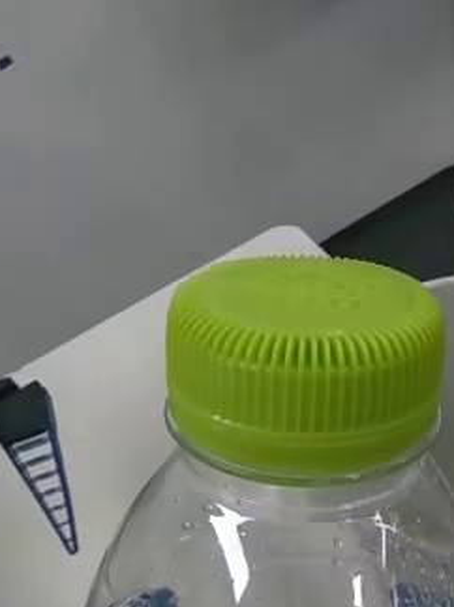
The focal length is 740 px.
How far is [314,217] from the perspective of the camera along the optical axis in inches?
84.11

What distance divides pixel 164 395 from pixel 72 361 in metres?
0.17

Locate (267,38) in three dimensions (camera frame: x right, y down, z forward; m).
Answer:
(0.100, -0.625, 1.820)

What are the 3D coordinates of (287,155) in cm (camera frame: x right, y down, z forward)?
(16.5, -38.9, 199.8)

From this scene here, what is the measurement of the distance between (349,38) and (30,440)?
1.69 metres

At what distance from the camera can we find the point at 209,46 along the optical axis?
5.834ft

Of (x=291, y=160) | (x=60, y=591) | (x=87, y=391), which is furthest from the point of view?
(x=291, y=160)

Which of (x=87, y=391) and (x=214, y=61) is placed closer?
(x=87, y=391)

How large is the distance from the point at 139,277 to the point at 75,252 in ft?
0.62

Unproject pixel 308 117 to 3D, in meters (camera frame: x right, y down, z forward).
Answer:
(0.216, -0.480, 1.966)

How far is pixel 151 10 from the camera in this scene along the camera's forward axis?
1.69m

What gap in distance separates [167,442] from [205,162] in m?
1.21

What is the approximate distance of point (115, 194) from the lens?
6.094ft

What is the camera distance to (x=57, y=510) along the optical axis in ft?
1.45

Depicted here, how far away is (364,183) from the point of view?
2.15m

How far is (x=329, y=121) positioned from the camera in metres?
1.99

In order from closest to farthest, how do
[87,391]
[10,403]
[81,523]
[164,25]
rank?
[10,403] < [81,523] < [87,391] < [164,25]

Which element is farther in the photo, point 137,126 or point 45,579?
point 137,126

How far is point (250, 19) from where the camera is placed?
178.2 centimetres

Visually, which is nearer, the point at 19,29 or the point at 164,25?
the point at 19,29

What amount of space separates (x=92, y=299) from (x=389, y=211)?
2.963 ft

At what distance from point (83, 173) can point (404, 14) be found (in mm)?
909

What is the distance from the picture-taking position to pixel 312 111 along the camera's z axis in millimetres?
1962
